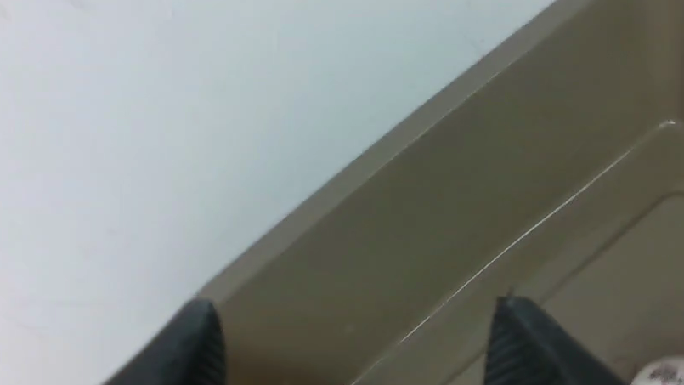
Which would the camera see as farther away: the spot at pixel column 624, row 319 or the spot at pixel column 45, row 131?
Looks like the spot at pixel column 624, row 319.
Does the spot at pixel column 139, row 156 lie beyond 60 centimeters of the camera? True or false?
false
What's the depth to the spot at pixel column 14, row 216? In centimeters, please.
27.4 centimeters, roughly.
From the camera's viewpoint, is the spot at pixel column 22, row 176 closer in than the spot at pixel column 283, row 139? True or false?
true
The spot at pixel column 99, row 354 is how far from the camera? In centimeters, please.
It's 32.9 centimeters away.
